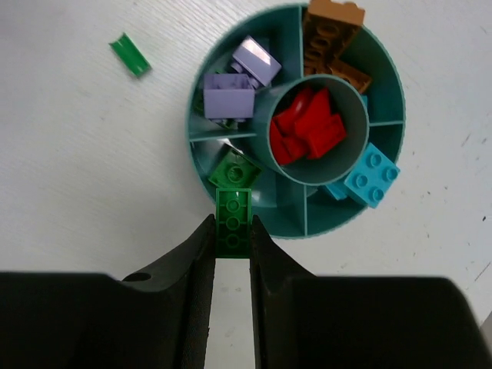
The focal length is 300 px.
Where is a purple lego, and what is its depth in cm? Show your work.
Position in the image: (227, 92)
Edges: (204, 96), (254, 96)
Size in the image = 254 - 204 = 50 px
Physical size ≈ 3.1 cm
Distance = focal length * physical size / size in the image = 300 * 3.1 / 50 = 18.6 cm
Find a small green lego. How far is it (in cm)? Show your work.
Position in the image: (236, 172)
Edges: (219, 163), (251, 185)
Size in the image = sqrt((251 - 219)^2 + (185 - 163)^2) = 39 px
Physical size ≈ 3.2 cm
Distance = focal length * physical size / size in the image = 300 * 3.2 / 39 = 24.6 cm
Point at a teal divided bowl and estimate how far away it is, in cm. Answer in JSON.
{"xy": [294, 209], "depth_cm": 22.6}
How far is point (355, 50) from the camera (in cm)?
20.9
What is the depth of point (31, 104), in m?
0.244
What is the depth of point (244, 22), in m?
0.174
